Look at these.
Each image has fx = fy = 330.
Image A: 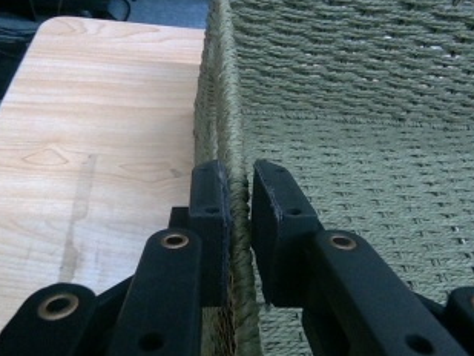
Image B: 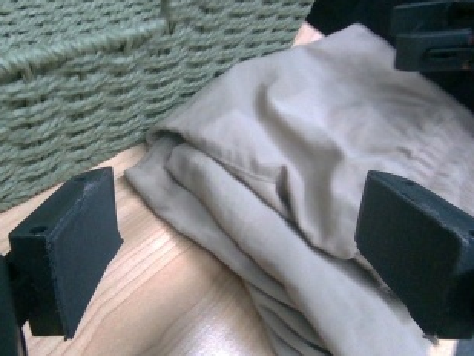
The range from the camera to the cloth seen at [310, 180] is 7.1 inches.
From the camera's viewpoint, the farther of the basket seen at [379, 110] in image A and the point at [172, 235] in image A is the basket seen at [379, 110] in image A.
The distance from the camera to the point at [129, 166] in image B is 7.1 inches.
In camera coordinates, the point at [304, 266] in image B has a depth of 5.9 inches.
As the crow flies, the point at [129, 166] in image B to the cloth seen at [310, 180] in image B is 3.9 inches.
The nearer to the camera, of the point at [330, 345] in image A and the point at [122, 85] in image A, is the point at [330, 345] in image A.
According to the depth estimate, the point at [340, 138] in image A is 11.1 inches from the camera.
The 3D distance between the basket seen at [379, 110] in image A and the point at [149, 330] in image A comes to 11.5 inches.
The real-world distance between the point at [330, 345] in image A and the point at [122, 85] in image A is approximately 11.0 inches.
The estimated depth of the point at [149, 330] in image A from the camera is 1.9 inches.
